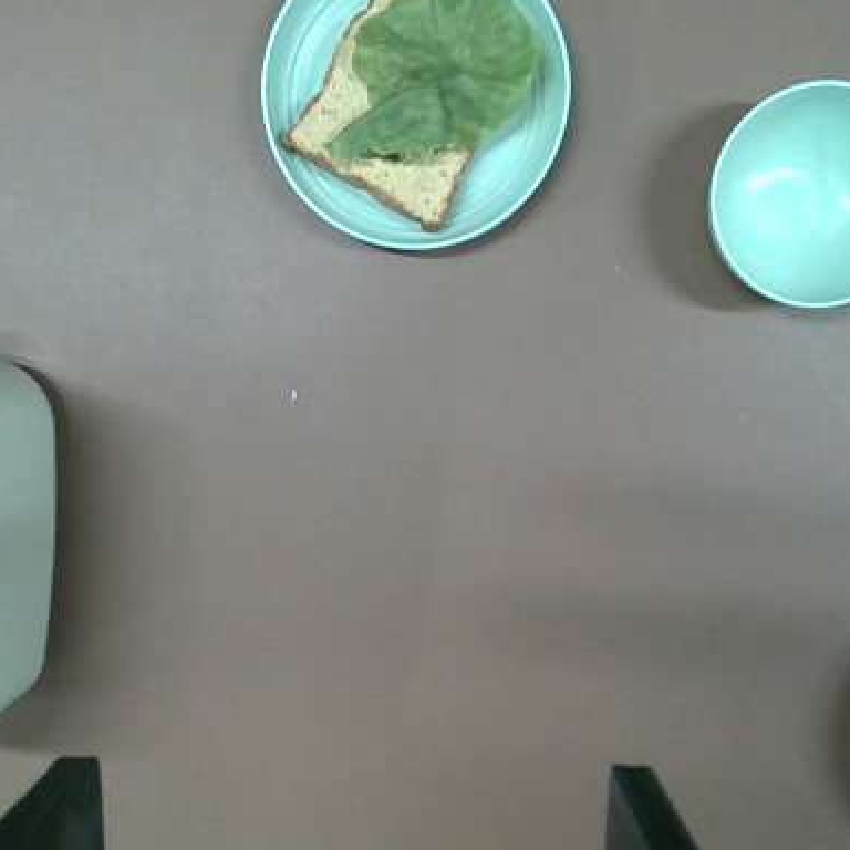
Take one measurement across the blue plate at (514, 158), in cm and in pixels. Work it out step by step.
Physical size ≈ 20.0 cm
Edges: (262, 98), (569, 98)
Size in pixels = 569 - 262 = 307 px
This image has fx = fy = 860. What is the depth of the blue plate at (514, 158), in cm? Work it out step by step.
Distance = focal length * physical size / size in pixels = 860 * 20.0 / 307 = 56.0 cm
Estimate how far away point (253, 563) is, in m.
0.620
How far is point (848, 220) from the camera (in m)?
0.561
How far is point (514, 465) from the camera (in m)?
0.605
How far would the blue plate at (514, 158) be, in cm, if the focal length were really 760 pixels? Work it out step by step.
Distance = focal length * physical size / size in pixels = 760 * 20.0 / 307 = 49.5 cm
